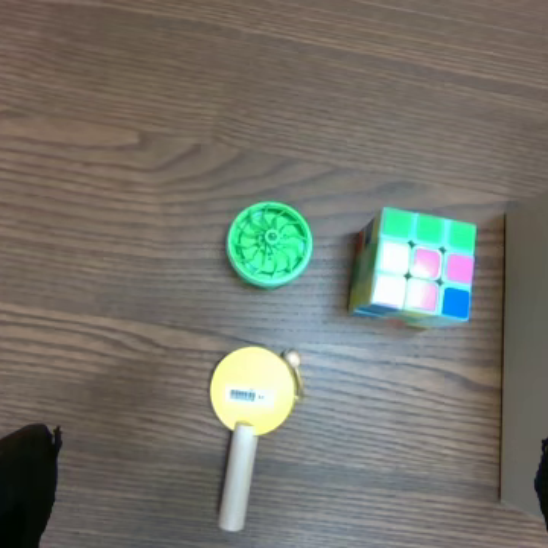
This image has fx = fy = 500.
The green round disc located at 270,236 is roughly 51 millimeters across.
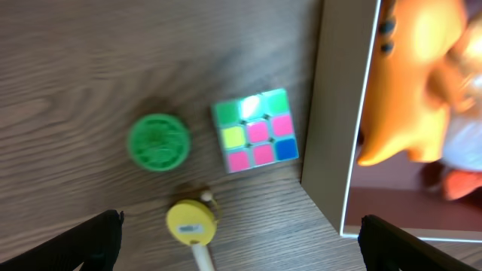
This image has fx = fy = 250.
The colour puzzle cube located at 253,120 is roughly 57 millimeters across.
